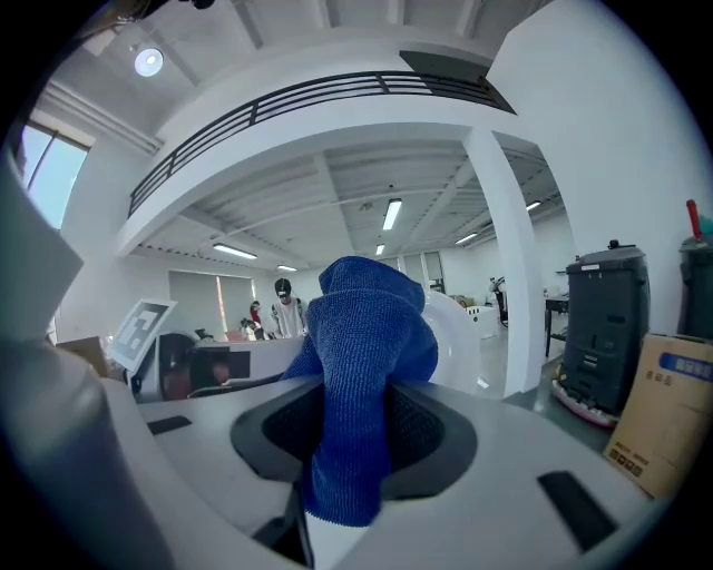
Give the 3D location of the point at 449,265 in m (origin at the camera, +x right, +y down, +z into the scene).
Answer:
(3.530, -0.961, 5.912)

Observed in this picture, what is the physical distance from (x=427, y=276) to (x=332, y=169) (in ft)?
17.237

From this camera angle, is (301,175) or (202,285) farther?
(202,285)

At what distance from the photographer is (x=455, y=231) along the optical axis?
494.2 cm

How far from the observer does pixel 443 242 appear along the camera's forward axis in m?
5.511

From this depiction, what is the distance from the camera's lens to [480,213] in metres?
3.597

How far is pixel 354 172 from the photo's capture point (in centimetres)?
190.9

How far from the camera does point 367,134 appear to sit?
3.596ft

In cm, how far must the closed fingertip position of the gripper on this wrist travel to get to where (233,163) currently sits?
185.8

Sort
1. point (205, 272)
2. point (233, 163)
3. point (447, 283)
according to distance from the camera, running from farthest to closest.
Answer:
point (447, 283) → point (205, 272) → point (233, 163)

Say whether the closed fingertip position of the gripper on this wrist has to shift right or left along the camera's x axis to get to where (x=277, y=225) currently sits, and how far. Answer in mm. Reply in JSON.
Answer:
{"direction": "left", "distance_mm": 1493}

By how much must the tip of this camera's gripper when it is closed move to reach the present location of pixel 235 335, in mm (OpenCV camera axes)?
(-3184, 1131, 3687)

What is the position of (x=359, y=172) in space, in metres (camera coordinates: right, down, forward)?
(0.030, -1.544, 1.920)

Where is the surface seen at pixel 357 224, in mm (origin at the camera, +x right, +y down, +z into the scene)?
(2, -1496, 3635)

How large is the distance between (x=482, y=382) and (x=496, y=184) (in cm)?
222.8

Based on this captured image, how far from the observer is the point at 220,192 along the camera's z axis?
1.598 meters

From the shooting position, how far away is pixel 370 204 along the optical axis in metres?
2.146

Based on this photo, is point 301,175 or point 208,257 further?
point 208,257

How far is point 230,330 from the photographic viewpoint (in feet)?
14.040

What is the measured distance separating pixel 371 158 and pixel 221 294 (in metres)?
5.074

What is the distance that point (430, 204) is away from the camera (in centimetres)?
305.2

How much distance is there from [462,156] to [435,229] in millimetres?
3209

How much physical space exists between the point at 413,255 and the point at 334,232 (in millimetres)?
3496

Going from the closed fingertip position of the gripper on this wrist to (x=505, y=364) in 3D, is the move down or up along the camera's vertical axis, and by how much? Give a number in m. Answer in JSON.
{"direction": "down", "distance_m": 1.035}

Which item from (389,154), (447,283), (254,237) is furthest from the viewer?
(447,283)

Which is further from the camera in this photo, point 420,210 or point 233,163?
point 420,210

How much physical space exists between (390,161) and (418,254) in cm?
466.2
